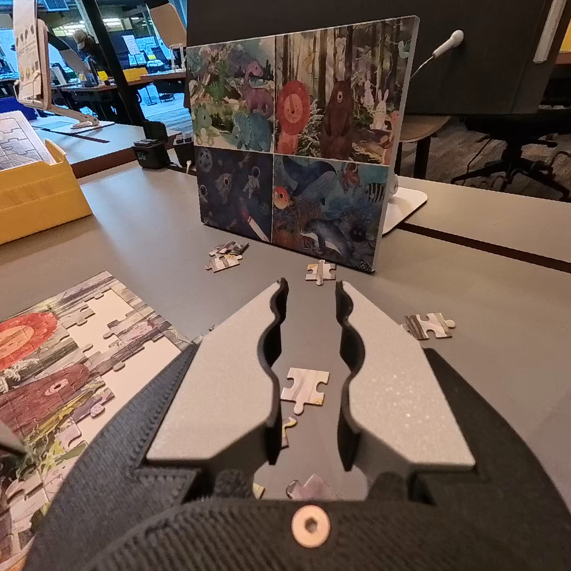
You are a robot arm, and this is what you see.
(1) Find the distance between the spot at [544, 80] and the camera. Reply in plain English.
Solution: Depth: 244 mm.
(2) Which one is farther, camera-wise: the spot at [300, 321] or the spot at [61, 47]? Reply in plain English.
Solution: I'd go with the spot at [61, 47].
(3) How far apart, point to point, are the spot at [6, 182] and the spot at [544, 80]? Reply in plain English.
Solution: The distance is about 695 mm.
(4) Compute the depth of the spot at [391, 207] in camera coordinates. Reply in plain English.
Solution: The depth is 466 mm.
(5) Camera-to-spot at [126, 163] range? Reply in plain English.
Solution: Close to 940 mm.
(6) Determine the distance from the spot at [61, 47] to the spot at [90, 425]. Reply in plain English.
Solution: Best guess: 5305 mm.
(7) Between the spot at [90, 425] and the spot at [6, 182], which is further from where the shot was taken? Reply in plain English.
Solution: The farther one is the spot at [6, 182].
